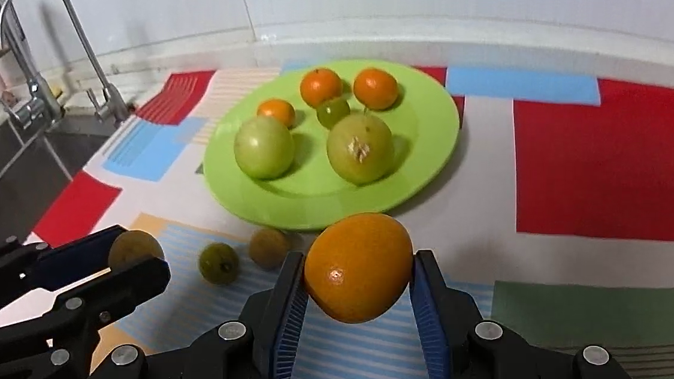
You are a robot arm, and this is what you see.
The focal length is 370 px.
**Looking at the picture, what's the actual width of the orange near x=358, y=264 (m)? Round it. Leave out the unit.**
0.04

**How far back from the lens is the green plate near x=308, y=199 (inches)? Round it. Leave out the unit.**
10

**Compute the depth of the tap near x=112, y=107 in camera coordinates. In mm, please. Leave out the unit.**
449

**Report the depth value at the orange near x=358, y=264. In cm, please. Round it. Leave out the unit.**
11

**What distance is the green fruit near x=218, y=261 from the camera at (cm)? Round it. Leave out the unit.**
22

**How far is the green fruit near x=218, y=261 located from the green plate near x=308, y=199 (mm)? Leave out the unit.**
80

